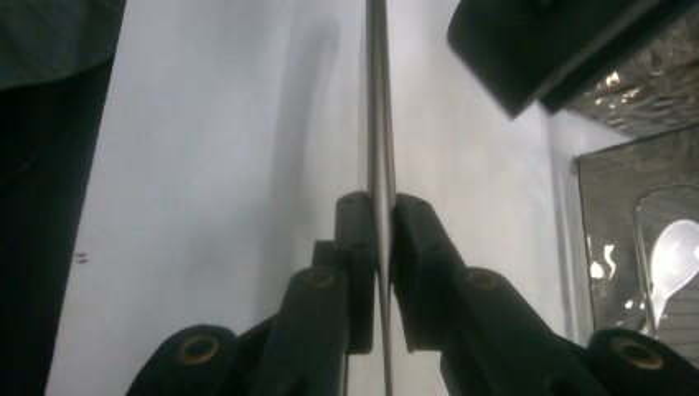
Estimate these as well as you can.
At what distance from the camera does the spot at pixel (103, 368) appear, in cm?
about 9.5 cm
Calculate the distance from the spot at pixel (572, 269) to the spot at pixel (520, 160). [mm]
about 73 mm
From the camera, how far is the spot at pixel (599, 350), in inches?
about 2.0 in
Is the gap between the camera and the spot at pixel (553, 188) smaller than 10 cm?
no
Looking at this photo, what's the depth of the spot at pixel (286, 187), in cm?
about 13.0 cm
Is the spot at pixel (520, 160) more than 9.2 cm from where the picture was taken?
yes
